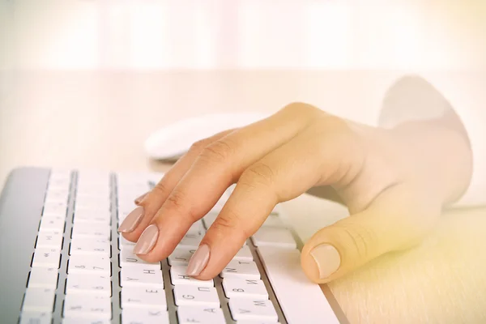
Prompt: dist the white computer mouse seen at <194, 133> to the surface at <53, 252>?
Options: 206 mm | 308 mm
Response: 206 mm

Prompt: The surface at <53, 230> to the surface at <286, 260>, how far?
Options: 107 mm | 711 mm | 379 mm | 202 mm
Response: 107 mm

Prompt: What is the depth value of the white computer mouse seen at <194, 133>?
Options: 549 mm | 375 mm | 804 mm
Response: 549 mm

Prompt: Relative to the camera, is the surface at <53, 230> nearer than the surface at <61, 157>?
Options: Yes | No
Response: Yes

Prompt: How far away does the surface at <53, 252> sit from the point where this was shot?
Options: 358 mm | 541 mm
Response: 358 mm

Prompt: What's the camera's distance to the surface at <286, 260>?
Options: 214 mm | 377 mm | 663 mm | 121 mm
Response: 377 mm

